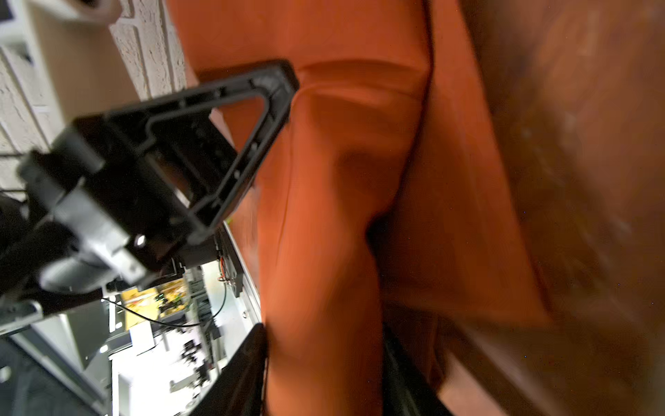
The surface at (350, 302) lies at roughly 7 cm from the camera.
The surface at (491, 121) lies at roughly 6 cm from the camera.
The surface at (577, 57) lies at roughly 5 cm from the camera.
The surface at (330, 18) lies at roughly 7 cm from the camera.
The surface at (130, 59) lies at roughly 47 cm from the camera.
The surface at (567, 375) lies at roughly 6 cm from the camera.
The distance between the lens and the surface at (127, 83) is 16 cm.
